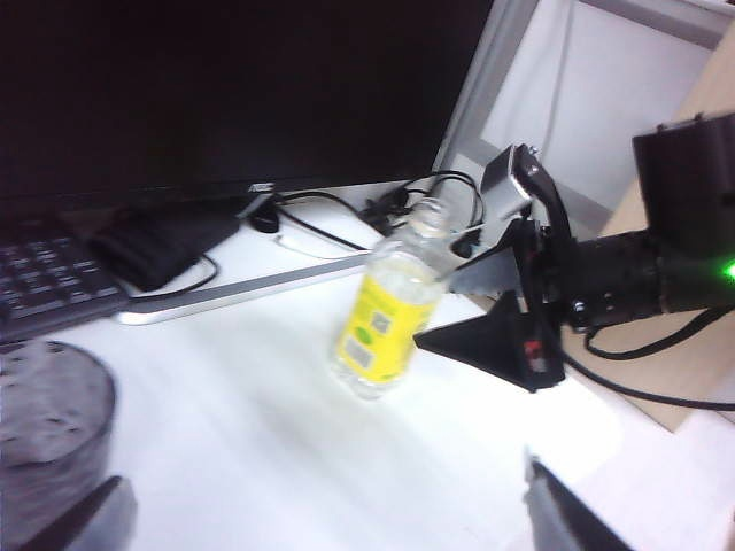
Q: For someone standing across from the camera and looking straight back at it, is the bottle located at (385, 316) to the left or right of the cup located at (46, 431)?
A: left
Q: If paint floods the photo upward from the bottom, does the cup located at (46, 431) stay clear of it longer than the bottle located at (385, 316)?
A: no
Q: Which sits closer to the frame's left border: the bottle located at (385, 316) or the cup located at (46, 431)?
A: the cup
